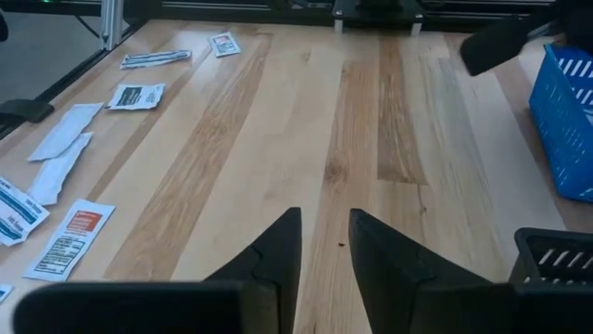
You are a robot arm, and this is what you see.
Suppose the gripper grabbed at its current spot and missed the strip near (87, 216); from the camera's view, was the miss to the left or right of the strip near (87, 216)?
right

If I rotate the picture 270 degrees clockwise, is the gripper below or above the strip near (87, 216)?
above

Pushing the basket near (561, 100) leftward: does that bring it nearer the image centre?
yes

